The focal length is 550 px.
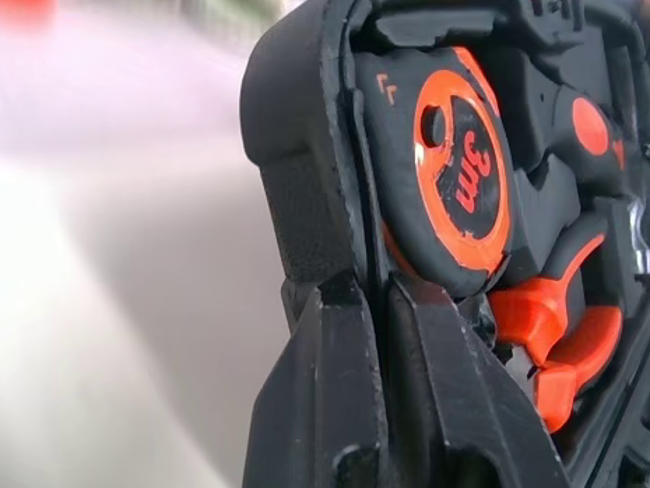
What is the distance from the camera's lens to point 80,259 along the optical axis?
163 mm

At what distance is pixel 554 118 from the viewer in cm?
16.7

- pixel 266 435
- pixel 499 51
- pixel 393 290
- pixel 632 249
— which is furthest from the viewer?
pixel 632 249

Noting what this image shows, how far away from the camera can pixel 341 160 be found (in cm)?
9.4

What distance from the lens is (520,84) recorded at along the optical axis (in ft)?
0.52

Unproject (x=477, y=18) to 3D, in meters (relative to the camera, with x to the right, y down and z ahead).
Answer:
(0.039, -0.057, 0.141)

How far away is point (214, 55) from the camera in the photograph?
0.31 meters

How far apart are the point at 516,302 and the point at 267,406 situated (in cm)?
10.2

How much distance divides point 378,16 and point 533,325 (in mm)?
88

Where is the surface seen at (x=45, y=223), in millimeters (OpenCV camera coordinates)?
(-85, -6, 168)

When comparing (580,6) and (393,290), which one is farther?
(580,6)

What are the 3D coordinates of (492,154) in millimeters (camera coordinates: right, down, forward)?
(41, -22, 135)

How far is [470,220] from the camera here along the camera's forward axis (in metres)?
0.12

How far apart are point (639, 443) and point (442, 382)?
6.21 inches

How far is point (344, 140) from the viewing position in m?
0.10

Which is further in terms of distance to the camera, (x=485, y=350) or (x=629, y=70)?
(x=629, y=70)

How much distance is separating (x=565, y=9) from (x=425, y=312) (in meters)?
0.14

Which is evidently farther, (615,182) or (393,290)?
(615,182)

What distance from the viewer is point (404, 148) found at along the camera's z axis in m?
0.10

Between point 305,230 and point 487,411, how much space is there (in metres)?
0.05

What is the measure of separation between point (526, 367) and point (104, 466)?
4.26 inches

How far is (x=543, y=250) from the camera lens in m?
0.16

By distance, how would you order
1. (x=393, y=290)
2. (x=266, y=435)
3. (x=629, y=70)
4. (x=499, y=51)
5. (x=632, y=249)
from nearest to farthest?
1. (x=266, y=435)
2. (x=393, y=290)
3. (x=499, y=51)
4. (x=632, y=249)
5. (x=629, y=70)
